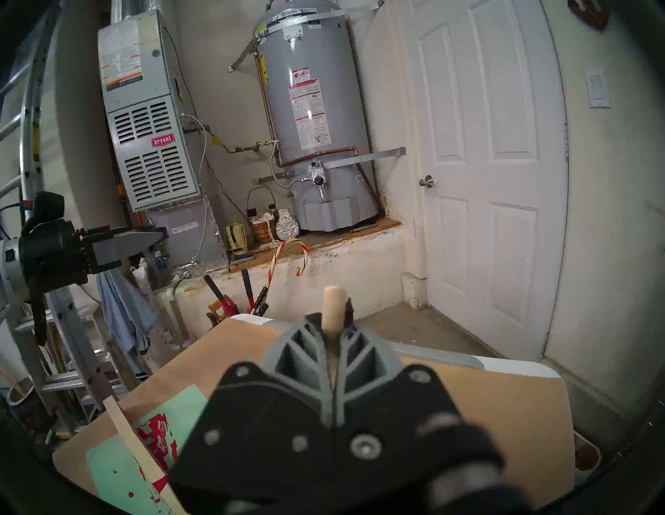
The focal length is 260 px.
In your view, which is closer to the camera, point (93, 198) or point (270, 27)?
point (93, 198)

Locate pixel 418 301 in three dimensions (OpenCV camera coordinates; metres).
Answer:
(0.621, 0.344, 1.728)

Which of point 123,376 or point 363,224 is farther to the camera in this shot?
point 363,224

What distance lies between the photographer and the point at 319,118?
57.63 inches

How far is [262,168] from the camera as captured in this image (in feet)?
6.566

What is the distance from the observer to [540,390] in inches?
10.63

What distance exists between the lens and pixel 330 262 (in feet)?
5.171

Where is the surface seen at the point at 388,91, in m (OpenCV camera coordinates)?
(0.353, -0.946, 1.406)

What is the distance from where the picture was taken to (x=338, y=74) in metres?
1.435

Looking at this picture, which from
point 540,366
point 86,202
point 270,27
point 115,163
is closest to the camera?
point 540,366

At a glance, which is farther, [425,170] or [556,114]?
[425,170]

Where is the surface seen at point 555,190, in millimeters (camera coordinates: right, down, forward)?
(766, -208, 737)

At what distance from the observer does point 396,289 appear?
1.818 m

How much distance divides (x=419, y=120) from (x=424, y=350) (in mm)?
1315

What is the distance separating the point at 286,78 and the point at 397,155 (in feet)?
2.660

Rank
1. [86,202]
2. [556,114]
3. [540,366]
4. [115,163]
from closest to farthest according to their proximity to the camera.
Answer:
[540,366], [556,114], [86,202], [115,163]

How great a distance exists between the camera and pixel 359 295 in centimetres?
173.5

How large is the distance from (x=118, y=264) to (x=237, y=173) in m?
1.890

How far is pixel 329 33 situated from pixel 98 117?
158.5 centimetres

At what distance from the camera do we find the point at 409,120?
1.347 metres

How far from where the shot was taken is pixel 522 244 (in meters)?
0.931

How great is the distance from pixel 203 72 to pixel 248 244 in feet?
4.471

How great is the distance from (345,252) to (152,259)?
1.162 metres
